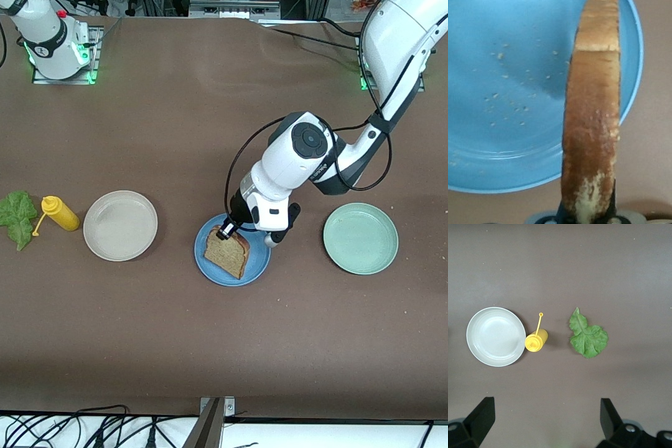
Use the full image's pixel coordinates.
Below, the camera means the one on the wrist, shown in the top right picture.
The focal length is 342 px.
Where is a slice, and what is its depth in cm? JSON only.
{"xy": [592, 135], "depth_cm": 11.2}
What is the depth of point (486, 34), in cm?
23.9
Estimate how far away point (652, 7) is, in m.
0.294
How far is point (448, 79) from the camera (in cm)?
23.9
